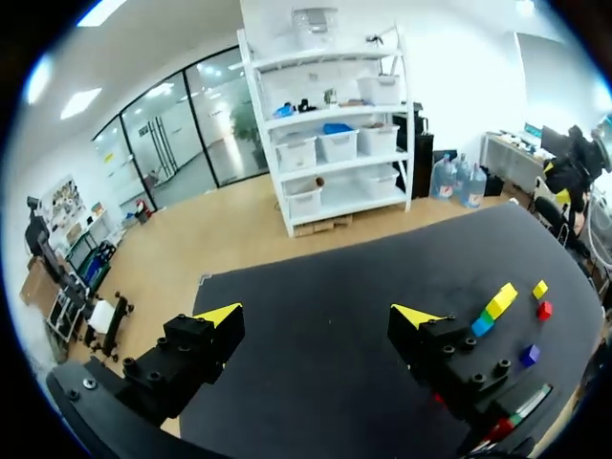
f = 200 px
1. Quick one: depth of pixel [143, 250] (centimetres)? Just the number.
189.8
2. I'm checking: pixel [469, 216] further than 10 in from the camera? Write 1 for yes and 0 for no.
1
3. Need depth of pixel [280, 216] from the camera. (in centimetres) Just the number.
200.0
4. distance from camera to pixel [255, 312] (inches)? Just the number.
15.1
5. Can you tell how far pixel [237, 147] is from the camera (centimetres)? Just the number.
261.9
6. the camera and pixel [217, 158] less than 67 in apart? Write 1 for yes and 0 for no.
0
